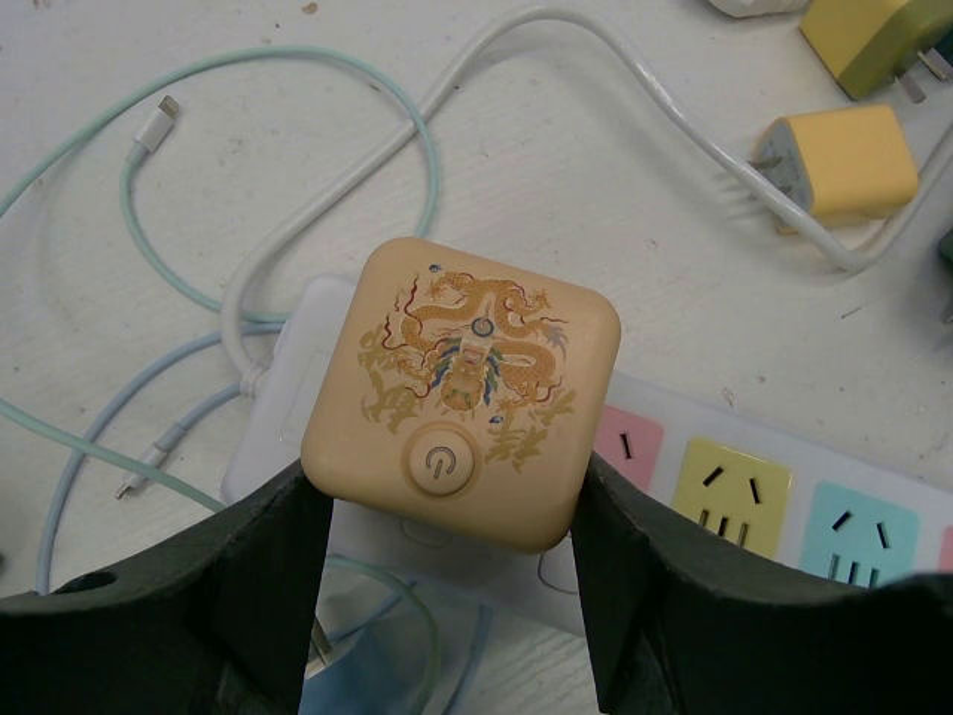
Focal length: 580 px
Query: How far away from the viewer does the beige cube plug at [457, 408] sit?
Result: Approx. 11.1 cm.
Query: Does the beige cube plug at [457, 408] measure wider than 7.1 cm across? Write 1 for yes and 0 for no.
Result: 0
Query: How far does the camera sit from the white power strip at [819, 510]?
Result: Approx. 17.3 cm.
